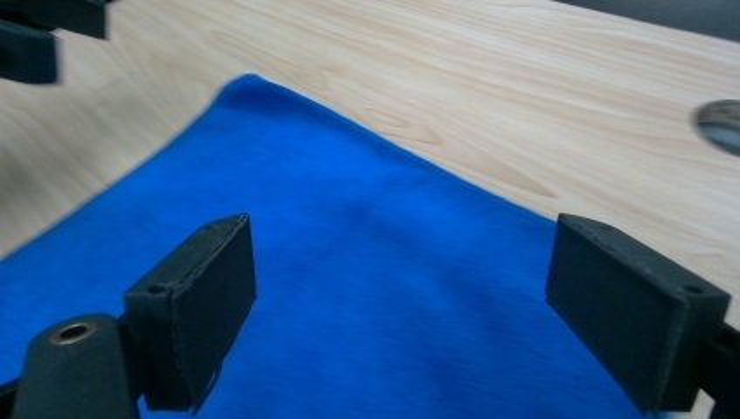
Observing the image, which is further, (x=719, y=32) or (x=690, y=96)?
(x=719, y=32)

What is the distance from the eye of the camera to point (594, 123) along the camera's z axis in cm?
22.9

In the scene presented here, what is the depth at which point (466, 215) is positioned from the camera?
0.651 ft

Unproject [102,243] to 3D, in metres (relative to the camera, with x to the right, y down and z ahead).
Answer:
(-0.154, 0.020, 0.217)

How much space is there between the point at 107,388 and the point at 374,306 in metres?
0.135

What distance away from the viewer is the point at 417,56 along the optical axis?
0.947ft

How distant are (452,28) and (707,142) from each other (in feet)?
0.620

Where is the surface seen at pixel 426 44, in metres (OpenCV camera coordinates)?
(0.045, -0.129, 0.298)

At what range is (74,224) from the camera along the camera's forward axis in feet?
0.756

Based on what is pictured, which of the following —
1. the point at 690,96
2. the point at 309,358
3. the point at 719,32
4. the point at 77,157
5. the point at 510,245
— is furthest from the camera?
the point at 719,32

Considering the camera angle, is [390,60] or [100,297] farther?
[390,60]

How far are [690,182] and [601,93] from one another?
7.8cm

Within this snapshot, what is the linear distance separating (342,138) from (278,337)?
0.415ft

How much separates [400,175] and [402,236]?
0.042 meters

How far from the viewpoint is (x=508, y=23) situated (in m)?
0.301

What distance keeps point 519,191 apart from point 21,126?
1.223 feet

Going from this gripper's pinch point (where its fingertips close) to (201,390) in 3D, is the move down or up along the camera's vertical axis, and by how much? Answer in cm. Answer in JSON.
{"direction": "down", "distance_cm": 2.8}

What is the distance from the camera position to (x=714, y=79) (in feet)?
0.781

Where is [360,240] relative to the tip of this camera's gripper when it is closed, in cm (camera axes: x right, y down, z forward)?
(-1.3, 0.9, 8.3)

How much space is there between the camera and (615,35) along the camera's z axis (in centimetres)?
27.6

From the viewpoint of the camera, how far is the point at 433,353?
16.2cm

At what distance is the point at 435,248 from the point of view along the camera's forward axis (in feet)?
0.620

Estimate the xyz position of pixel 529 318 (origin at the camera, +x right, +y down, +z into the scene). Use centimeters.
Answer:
(7.0, 4.8, 16.4)

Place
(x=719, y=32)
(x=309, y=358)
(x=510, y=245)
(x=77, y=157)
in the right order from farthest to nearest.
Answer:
(x=719, y=32) → (x=77, y=157) → (x=510, y=245) → (x=309, y=358)

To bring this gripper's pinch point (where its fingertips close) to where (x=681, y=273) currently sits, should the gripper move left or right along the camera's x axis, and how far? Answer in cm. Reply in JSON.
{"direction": "right", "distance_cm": 4.8}

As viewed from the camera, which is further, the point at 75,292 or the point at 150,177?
the point at 150,177

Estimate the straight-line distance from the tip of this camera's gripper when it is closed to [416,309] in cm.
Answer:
7.4
